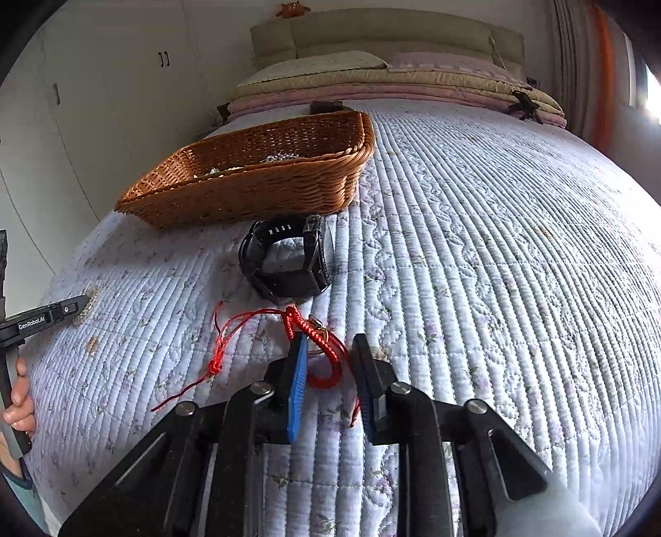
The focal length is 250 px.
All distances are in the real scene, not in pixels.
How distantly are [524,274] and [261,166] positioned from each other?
0.21 meters

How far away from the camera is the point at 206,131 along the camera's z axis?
4.811ft

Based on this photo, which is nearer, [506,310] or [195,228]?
[506,310]

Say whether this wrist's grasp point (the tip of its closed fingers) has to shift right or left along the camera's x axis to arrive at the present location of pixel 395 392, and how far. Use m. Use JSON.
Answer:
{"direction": "right", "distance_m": 0.020}

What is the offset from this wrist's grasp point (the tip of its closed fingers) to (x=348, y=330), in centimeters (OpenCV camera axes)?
(0.9, -0.6, 0.9)

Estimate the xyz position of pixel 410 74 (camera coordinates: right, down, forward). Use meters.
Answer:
(0.350, -0.864, 0.796)

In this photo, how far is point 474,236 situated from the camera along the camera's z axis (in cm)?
18.0

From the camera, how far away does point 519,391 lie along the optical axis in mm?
94

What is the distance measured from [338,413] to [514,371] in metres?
0.10

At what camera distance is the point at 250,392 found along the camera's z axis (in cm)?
7.4

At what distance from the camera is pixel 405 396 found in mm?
71

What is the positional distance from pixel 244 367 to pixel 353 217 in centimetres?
15.0

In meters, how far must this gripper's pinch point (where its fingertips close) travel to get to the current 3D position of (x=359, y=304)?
0.03

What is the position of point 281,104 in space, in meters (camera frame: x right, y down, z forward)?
(-0.211, -0.755, 0.929)

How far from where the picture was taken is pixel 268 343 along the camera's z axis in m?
0.14

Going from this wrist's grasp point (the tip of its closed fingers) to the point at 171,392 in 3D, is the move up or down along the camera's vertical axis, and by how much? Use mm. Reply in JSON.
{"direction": "down", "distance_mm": 35}

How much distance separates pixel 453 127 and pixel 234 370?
59.7cm

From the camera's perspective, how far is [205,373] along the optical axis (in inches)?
5.12

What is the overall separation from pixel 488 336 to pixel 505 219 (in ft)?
0.45

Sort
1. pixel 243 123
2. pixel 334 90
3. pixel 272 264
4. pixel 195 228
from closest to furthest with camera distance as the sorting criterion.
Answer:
pixel 272 264
pixel 195 228
pixel 243 123
pixel 334 90

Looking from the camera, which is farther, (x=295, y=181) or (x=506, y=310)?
(x=295, y=181)

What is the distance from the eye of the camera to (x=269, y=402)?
74mm

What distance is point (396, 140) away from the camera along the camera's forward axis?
372mm

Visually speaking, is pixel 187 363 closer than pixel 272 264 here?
Yes

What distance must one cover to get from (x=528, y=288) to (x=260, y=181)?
209mm

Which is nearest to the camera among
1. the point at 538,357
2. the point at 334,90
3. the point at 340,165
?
the point at 538,357

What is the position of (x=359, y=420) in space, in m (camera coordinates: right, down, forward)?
(0.014, 0.066, 0.102)
